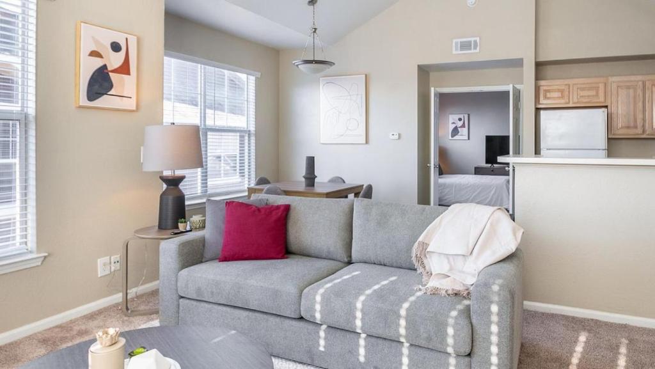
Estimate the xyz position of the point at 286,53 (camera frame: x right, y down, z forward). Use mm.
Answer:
(-597, -1926, 6848)

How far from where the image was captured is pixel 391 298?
2297mm

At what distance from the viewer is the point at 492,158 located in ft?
31.6

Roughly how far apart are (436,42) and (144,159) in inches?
160

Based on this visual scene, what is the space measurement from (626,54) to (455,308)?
15.2 feet

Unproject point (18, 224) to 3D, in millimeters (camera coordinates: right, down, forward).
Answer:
(-1943, 250, 2936)

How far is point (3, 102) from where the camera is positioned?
2.83m

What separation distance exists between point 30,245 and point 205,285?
1234 millimetres

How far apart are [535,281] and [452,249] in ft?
3.93

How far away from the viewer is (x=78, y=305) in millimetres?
3287

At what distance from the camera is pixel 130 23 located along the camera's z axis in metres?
3.58

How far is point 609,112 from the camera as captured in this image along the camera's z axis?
5.50 metres

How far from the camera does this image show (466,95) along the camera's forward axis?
32.2ft

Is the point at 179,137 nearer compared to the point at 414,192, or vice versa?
the point at 179,137

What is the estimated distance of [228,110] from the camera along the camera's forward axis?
586 cm

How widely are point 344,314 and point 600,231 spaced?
6.51ft

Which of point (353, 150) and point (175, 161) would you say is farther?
point (353, 150)

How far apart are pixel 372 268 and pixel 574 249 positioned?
4.91ft

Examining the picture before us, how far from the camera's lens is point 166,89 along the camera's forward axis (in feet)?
16.0

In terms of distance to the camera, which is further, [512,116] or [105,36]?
[512,116]

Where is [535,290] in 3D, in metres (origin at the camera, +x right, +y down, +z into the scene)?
(1.49, 0.76, 3.35)
